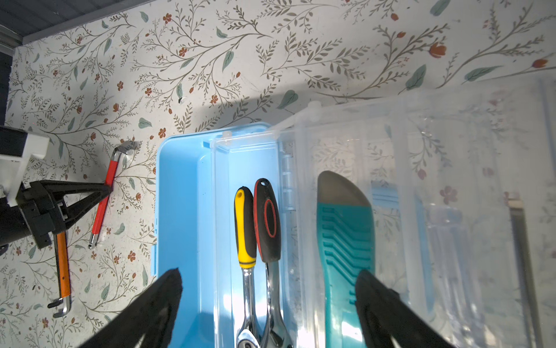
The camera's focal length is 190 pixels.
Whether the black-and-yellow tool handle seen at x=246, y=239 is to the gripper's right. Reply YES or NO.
NO

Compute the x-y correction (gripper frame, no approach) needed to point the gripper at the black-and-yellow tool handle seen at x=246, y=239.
To center the black-and-yellow tool handle seen at x=246, y=239 on the tool axis, the gripper moves 1.8 centimeters to the left and 4.2 centimeters down.

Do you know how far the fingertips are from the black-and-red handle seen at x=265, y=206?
About 7.7 centimeters straight-line.

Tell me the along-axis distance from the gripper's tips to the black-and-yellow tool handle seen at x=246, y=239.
The black-and-yellow tool handle seen at x=246, y=239 is 6.6 centimeters ahead.

